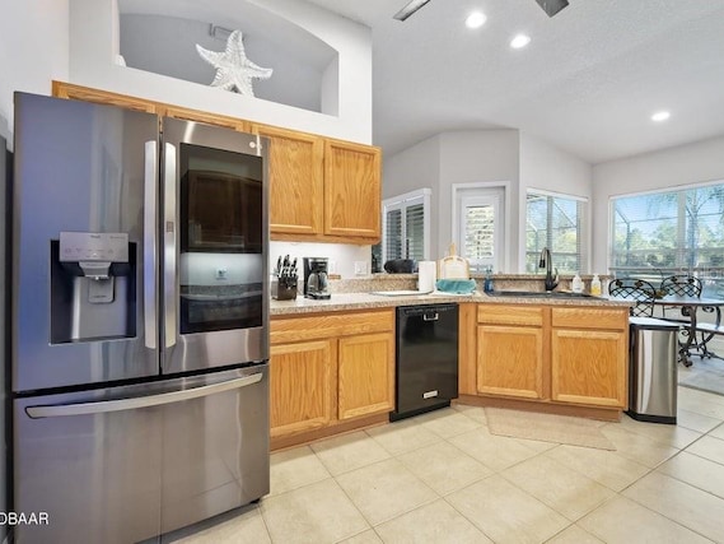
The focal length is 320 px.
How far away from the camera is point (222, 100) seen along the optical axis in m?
2.31

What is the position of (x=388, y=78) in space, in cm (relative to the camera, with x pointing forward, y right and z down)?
(346, 28, -207)

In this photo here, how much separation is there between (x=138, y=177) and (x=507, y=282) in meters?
2.94

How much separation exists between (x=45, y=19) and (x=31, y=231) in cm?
129

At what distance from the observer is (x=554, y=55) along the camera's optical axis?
306 centimetres

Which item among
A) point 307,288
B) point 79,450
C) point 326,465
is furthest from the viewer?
point 307,288

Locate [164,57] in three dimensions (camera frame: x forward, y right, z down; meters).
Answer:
(2.50, -1.56, -1.69)

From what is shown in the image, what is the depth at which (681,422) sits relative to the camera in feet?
7.97

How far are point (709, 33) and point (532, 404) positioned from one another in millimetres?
3362

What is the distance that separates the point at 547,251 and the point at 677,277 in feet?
11.4

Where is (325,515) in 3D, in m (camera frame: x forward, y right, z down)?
(1.48, -0.17, 1.12)

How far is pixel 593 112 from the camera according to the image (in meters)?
4.12

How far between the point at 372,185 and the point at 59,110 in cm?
192

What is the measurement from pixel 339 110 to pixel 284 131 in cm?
70

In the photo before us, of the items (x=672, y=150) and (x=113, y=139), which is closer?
(x=113, y=139)

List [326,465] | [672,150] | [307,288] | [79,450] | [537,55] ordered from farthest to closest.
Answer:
[672,150] → [537,55] → [307,288] → [326,465] → [79,450]

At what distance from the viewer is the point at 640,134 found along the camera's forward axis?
467cm

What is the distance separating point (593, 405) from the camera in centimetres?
241

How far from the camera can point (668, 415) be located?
2.39 metres

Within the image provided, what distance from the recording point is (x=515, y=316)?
2503 mm

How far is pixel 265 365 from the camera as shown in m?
1.52

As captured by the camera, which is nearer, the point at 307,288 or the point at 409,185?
the point at 307,288

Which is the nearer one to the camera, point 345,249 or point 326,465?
point 326,465
